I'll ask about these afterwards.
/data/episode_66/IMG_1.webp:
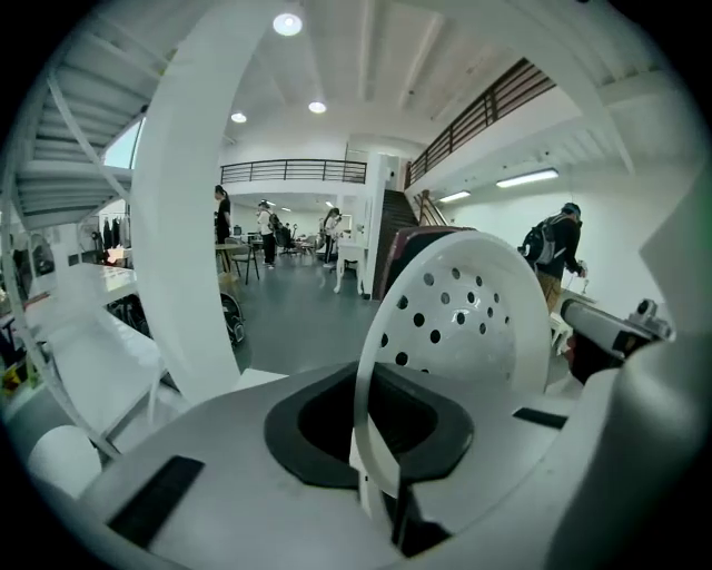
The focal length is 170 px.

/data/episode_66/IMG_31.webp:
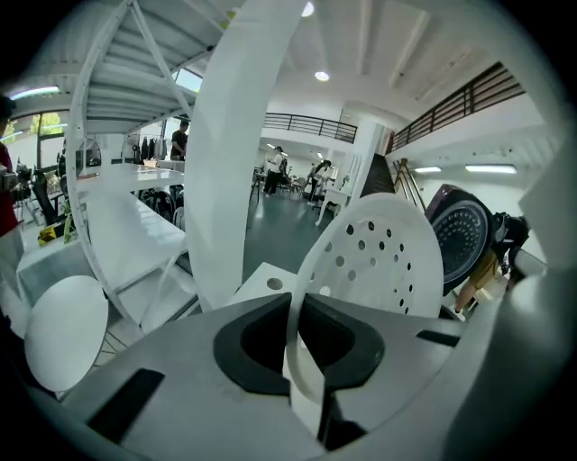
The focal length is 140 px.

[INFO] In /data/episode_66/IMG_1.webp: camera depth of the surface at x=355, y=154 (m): 4.86
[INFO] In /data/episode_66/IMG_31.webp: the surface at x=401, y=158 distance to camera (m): 3.22
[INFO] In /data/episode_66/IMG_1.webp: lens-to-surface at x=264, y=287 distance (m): 2.48
